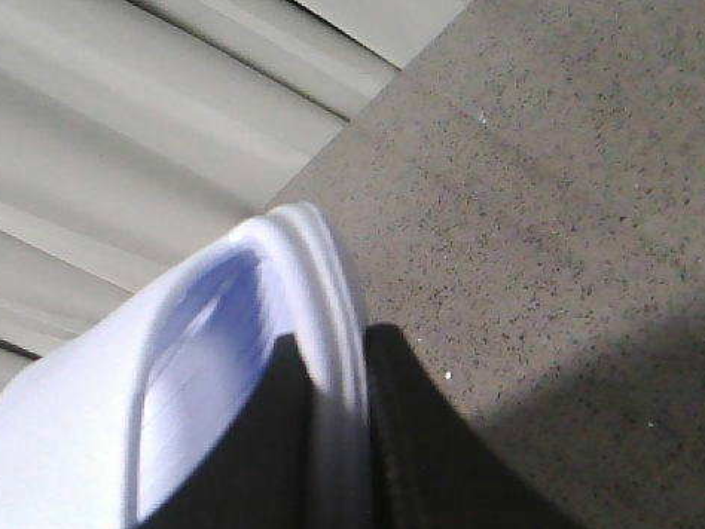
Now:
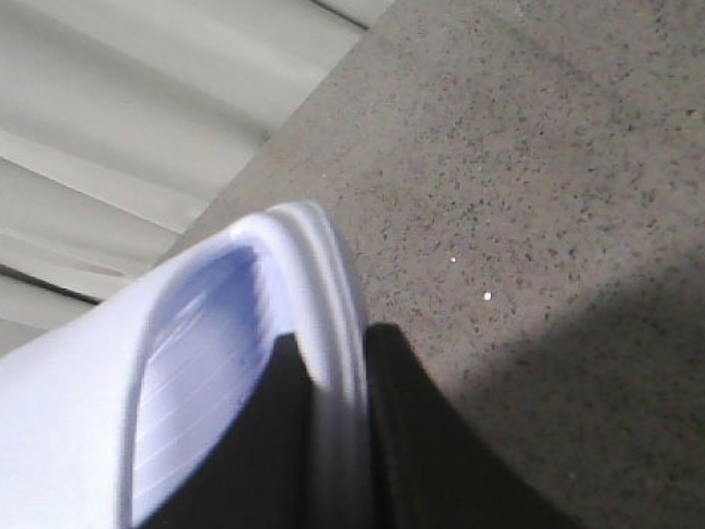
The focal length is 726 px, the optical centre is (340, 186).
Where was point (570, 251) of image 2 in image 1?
[520, 337]
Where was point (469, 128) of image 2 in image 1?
[436, 220]
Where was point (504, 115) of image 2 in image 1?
[468, 209]
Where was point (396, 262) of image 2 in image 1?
hidden
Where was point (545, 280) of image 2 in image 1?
[498, 361]
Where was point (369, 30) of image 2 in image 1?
[350, 122]
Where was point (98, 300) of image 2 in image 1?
hidden
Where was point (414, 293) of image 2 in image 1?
hidden
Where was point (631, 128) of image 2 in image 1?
[574, 229]
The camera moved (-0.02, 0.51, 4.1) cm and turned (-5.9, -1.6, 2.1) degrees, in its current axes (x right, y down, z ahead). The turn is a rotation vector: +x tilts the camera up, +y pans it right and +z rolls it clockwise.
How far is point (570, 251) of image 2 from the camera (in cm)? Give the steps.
In image 1: (520, 337)
Lens distortion: small
With the camera's turn undone = (520, 337) rotated by (5.9, 1.6, -2.1) degrees = (543, 254)
Shift in x = 543 − 570 = -27 px
Pixels from centre = 543 − 340 = 203 px
Depth = (focal length × move right − pixels from centre × move ahead) / shift = (726 × (-0.02) − 203 × 4.1) / (-27) = (-14.52 − 832.3) / (-27) = -846.82 / (-27) = 31.4 cm
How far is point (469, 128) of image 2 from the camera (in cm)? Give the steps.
In image 1: (436, 220)
Lens distortion: small
With the camera's turn undone = (436, 220) rotated by (5.9, 1.6, -2.1) degrees = (457, 141)
Shift in y = 141 − 128 = 13 px
Pixels from centre = 141 − 186 = -45 px
Depth = (focal length × move down − pixels from centre × move ahead) / shift = (726 × 0.51 − (-45) × 4.1) / 13 = (370.26 − (-184.5)) / 13 = 554.76 / 13 = 42.7 cm
